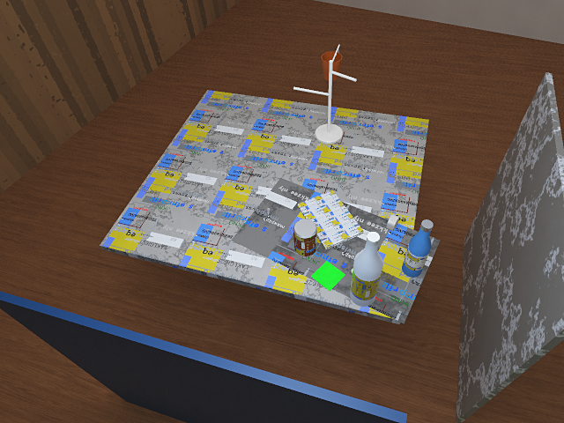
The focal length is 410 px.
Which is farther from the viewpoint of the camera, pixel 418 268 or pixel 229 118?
pixel 229 118

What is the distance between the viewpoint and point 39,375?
1906 millimetres

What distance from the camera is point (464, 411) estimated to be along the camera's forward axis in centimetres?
157.7

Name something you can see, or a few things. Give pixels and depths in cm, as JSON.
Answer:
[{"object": "cup", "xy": [334, 66], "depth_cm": 149.8}, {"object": "can", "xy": [305, 237], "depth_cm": 123.9}, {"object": "bottle", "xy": [367, 272], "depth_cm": 105.6}, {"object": "book", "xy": [330, 219], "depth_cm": 139.7}]

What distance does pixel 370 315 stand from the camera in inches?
47.17

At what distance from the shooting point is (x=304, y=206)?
4.728 ft

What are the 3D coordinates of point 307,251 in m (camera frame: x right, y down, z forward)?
(0.080, 0.127, 1.297)

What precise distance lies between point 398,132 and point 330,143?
0.942 feet

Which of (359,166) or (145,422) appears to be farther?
(145,422)

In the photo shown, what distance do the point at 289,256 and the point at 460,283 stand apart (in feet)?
3.807

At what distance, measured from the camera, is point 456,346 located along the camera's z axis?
1863 mm

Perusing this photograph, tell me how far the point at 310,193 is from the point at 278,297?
0.782 m

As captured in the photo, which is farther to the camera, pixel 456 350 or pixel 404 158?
pixel 456 350

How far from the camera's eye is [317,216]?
1410mm

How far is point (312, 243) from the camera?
127.3cm

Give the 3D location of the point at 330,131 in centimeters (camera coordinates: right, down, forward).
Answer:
(19.6, -32.5, 166.8)

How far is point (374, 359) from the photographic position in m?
1.853

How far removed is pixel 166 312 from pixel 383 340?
107.1 cm
